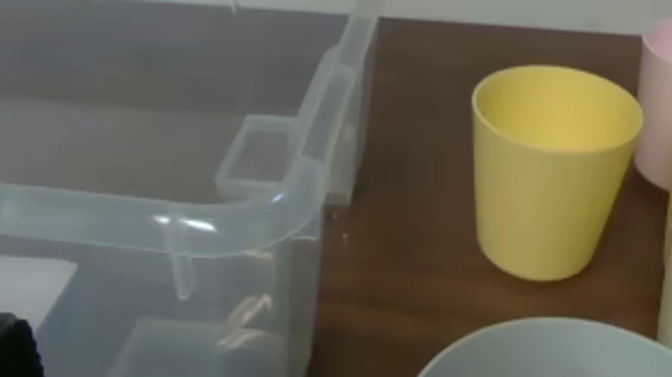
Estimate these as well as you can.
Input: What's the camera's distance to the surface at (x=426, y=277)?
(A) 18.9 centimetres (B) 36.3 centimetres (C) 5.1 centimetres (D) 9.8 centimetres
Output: B
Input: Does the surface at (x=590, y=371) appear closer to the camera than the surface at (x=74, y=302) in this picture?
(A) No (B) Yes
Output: A
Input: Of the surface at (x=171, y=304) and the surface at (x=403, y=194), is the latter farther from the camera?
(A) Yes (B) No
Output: A
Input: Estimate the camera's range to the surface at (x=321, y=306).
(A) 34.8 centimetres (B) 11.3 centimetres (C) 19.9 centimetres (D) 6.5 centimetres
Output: A
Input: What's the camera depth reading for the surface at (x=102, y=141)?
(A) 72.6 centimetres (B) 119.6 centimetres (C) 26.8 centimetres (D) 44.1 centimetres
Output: D
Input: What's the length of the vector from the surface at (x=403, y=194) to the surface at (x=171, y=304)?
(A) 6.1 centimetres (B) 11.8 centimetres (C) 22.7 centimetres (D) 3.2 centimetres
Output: C
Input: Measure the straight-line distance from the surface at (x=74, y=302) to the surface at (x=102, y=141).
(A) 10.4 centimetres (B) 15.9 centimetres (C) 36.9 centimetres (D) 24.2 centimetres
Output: D
